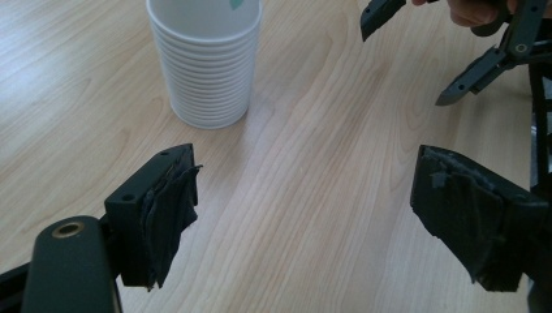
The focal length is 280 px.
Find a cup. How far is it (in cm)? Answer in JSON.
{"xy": [203, 29], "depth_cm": 16.2}
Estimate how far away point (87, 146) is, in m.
0.223
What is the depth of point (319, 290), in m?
0.201
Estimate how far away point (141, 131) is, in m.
0.237
